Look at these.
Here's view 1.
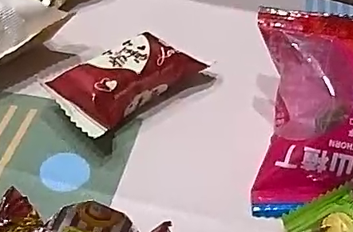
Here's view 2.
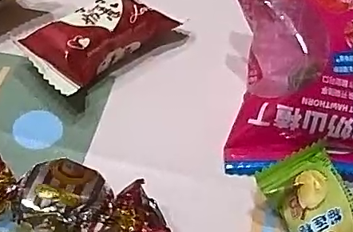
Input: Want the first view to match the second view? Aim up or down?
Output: down
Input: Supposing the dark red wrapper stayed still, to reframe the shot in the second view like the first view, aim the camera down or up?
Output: up
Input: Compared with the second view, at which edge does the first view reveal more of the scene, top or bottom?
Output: top
